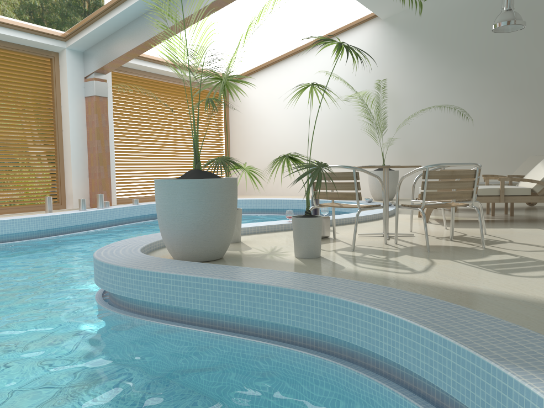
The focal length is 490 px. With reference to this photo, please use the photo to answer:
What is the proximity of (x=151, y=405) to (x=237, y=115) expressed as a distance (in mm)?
12227

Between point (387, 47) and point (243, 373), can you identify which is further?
point (387, 47)

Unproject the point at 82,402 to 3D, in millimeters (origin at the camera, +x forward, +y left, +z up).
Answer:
(2052, 797, -834)

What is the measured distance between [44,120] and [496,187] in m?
8.01

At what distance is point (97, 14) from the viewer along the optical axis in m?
8.55

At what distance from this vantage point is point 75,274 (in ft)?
15.3

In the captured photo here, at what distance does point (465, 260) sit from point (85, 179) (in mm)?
7951

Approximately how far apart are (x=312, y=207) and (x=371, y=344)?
8.17ft

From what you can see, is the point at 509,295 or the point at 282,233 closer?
the point at 509,295

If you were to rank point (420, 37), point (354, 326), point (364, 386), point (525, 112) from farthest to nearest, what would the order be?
1. point (420, 37)
2. point (525, 112)
3. point (354, 326)
4. point (364, 386)

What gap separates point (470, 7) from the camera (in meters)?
10.4

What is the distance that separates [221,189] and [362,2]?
8.01 meters

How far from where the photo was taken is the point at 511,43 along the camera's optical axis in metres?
10.0

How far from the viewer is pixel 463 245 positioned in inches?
171

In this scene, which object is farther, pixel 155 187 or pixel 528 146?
pixel 528 146

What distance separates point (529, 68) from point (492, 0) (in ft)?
5.37

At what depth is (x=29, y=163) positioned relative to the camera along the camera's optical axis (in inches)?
360

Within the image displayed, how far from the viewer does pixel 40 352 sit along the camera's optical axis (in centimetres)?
264

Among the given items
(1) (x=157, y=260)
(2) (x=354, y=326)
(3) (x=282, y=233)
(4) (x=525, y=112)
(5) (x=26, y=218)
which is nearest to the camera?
(2) (x=354, y=326)

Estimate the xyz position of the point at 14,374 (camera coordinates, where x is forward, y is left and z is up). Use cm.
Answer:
(236, 124, -82)

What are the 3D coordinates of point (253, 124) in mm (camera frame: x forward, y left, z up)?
(13524, 518, 2194)

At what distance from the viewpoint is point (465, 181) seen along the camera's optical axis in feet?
13.8

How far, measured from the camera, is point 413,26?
11.0 m
